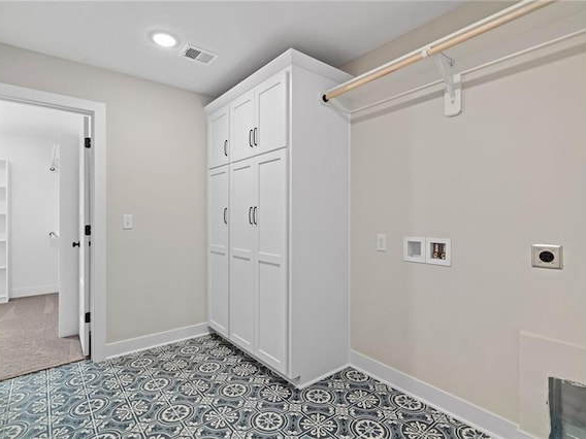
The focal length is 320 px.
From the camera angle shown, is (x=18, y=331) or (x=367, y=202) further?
(x=18, y=331)

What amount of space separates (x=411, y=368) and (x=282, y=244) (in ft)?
3.95

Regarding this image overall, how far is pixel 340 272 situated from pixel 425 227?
729 mm

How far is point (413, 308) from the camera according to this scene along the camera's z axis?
2176mm

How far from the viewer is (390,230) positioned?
231 centimetres

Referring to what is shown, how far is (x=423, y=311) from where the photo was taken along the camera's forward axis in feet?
6.95

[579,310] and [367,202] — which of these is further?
[367,202]

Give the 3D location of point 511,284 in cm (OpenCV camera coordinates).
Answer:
(116, 35, 174)

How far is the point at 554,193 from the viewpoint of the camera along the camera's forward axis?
62.8 inches

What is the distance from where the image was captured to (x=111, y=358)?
2.69 meters

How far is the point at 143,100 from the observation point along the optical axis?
114 inches

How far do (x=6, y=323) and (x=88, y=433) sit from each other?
2877mm

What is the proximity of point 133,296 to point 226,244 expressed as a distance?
95cm

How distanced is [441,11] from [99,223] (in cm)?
293

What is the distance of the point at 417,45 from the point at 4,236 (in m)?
5.93

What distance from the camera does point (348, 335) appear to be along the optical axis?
257 centimetres

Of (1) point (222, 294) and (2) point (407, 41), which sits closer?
(2) point (407, 41)

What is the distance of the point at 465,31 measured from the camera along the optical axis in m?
1.59

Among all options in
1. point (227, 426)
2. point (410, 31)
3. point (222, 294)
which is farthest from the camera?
point (222, 294)

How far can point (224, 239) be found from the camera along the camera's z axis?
9.67ft

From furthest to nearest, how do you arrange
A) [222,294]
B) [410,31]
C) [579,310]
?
[222,294] > [410,31] > [579,310]

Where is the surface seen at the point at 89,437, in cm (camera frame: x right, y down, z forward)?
(-112, 120, 174)

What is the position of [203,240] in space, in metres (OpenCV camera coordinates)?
(-0.92, 0.22, 3.28)
